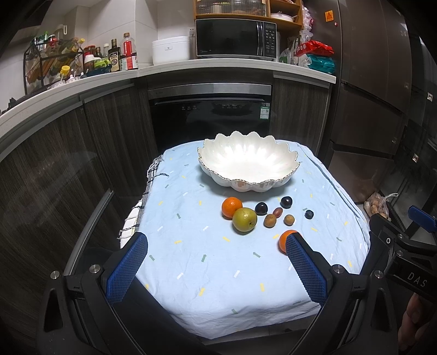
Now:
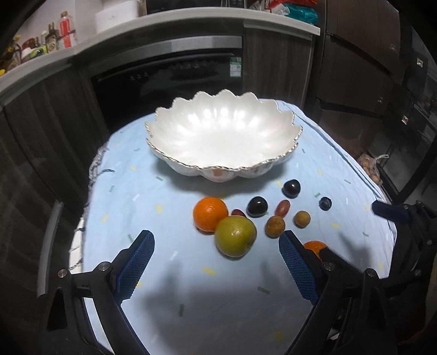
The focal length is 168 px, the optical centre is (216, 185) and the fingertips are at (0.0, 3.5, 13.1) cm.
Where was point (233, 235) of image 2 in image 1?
[243, 217]
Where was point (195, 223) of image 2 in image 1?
[222, 211]
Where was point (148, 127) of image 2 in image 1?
[199, 151]
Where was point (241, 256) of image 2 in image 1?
[246, 231]
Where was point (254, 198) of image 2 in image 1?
[260, 203]
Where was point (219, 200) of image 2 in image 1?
[238, 199]
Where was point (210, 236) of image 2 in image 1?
[230, 220]
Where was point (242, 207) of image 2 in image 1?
[252, 208]
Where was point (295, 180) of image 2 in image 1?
[289, 197]
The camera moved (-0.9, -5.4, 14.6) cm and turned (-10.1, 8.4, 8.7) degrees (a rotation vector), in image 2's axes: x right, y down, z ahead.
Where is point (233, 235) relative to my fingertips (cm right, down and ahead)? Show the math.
In image 1: (243, 217)
Lens distortion: small
Corrected for the turn = (243, 217) rotated by (10.1, -8.4, -8.7) degrees = (220, 184)
Disparity in y = 184 - 235 = -51 px
Pixels from centre = 184 - 185 = -1 px
Depth = (focal length · move down - pixels from centre · move ahead) / disparity = (168 · (-5.4) - (-1) · 14.6) / (-51) = (-907.2 - (-14.6)) / (-51) = -892.6 / (-51) = 17.5 cm
Right of the camera ≈ 1.8 cm
Down from the camera ≈ 5.4 cm
From the fingertips = (right, down, depth) - fingertips = (1.8, 5.4, 17.5) - (0.0, 3.5, 13.1) = (1.8, 1.9, 4.4) cm
Between the fingers? no
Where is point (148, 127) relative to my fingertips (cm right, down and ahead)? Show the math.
In image 1: (199, 151)
Lens distortion: too large to triangulate
Depth by eye ≈ 26.6 cm
Right of the camera ≈ -11.9 cm
Down from the camera ≈ -10.3 cm
From the fingertips = (right, down, depth) - fingertips = (-11.9, -10.3, 26.6) - (0.0, 3.5, 13.1) = (-11.9, -13.8, 13.5) cm
Between the fingers? no
